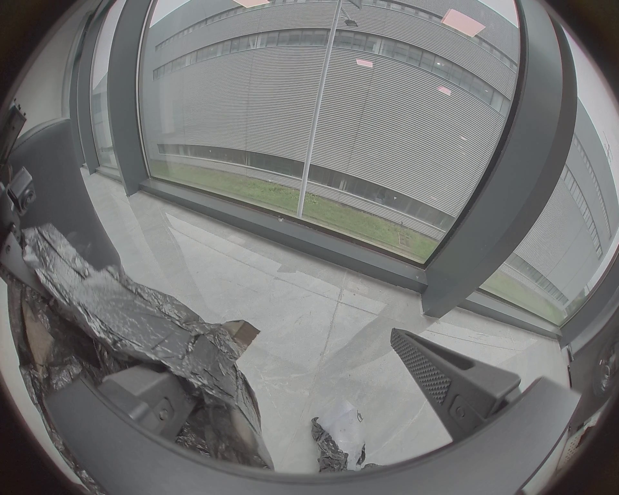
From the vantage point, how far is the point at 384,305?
423 mm

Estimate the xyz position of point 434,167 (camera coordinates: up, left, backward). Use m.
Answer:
(0.200, -0.310, -0.326)

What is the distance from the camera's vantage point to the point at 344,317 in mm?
384

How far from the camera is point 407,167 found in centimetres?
35.4

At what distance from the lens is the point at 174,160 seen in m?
0.573

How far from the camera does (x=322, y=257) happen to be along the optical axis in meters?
0.512

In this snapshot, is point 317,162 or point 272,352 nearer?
point 272,352

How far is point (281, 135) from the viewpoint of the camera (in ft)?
1.331

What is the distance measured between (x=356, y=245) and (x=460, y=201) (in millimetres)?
331

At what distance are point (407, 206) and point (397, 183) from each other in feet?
0.236

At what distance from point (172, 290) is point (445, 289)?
27.71 inches

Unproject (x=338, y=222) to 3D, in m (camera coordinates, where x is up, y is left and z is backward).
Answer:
(0.084, -0.092, -0.524)

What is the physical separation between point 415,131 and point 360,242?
348 millimetres

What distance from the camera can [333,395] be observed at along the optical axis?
0.829 ft

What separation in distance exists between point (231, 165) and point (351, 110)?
42.1 cm

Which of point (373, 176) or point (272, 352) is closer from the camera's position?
point (272, 352)

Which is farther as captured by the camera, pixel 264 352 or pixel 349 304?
pixel 349 304

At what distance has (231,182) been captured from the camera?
0.559 m

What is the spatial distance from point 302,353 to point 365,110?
0.553 meters

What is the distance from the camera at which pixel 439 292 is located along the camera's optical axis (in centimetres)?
37.2

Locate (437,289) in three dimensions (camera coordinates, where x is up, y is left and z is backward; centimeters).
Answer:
(-11.3, -35.6, -38.5)
